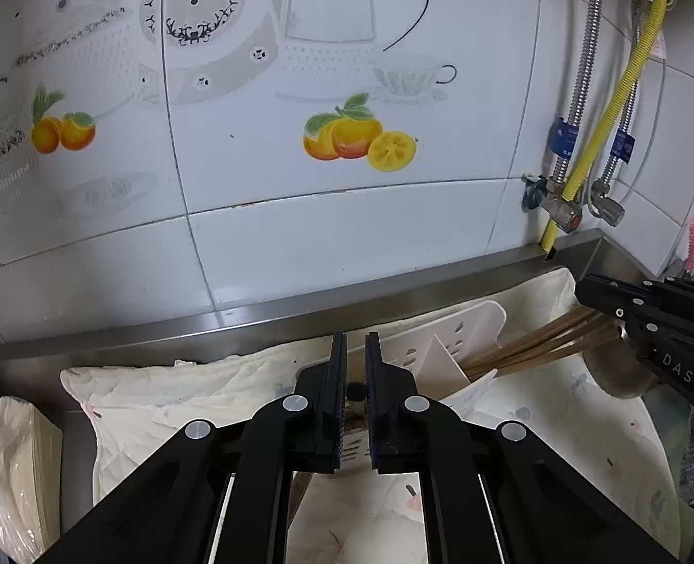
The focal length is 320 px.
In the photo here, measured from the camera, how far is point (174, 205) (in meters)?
0.22

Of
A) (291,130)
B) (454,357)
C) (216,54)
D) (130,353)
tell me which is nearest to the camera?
(216,54)

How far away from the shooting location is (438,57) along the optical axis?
20.2 centimetres

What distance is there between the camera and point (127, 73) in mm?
138

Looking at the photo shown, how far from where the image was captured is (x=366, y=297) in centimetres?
32.8

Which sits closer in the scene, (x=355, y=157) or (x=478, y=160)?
(x=355, y=157)

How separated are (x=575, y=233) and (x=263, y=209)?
50.9cm

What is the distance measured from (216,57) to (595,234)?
24.71 inches

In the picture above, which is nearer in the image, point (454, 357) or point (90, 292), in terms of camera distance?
point (90, 292)

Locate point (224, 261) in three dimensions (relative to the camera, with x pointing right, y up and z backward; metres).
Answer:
(-0.110, 0.018, -0.269)

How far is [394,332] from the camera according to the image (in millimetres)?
351

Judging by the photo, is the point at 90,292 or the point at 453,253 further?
the point at 453,253

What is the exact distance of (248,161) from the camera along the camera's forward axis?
0.22 m

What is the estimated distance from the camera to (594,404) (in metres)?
0.32

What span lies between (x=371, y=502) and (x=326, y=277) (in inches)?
9.47

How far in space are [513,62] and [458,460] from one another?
0.33 m

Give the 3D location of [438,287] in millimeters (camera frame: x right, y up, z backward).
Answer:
(107, -7, -356)

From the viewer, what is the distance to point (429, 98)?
0.741 feet

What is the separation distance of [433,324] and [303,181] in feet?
0.53

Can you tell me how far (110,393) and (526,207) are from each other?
1.805 feet

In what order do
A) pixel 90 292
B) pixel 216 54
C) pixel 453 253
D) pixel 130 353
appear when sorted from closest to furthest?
pixel 216 54, pixel 90 292, pixel 130 353, pixel 453 253

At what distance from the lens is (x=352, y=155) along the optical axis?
0.24 m

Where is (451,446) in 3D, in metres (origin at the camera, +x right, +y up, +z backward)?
(0.025, -0.040, -0.066)
